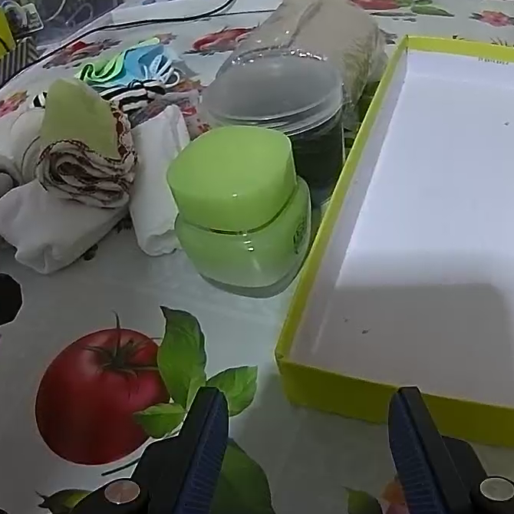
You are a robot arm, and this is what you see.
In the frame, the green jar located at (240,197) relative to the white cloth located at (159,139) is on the right.
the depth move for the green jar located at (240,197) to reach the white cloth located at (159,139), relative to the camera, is farther
